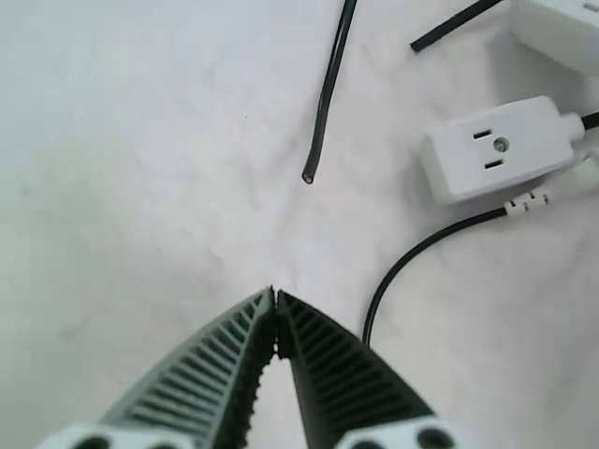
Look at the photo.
depth to the surface at (477, 204)	6.8 inches
less depth (the surface at (468, 102) vs the surface at (417, 433))	the surface at (417, 433)
Distance (the surface at (477, 204), the surface at (453, 318))	1.9 inches
distance between the surface at (291, 224) and the surface at (468, 102)	3.5 inches
depth at the surface at (17, 20)	8.6 inches
depth of the surface at (453, 318)	6.6 inches
depth at the surface at (291, 224)	7.2 inches
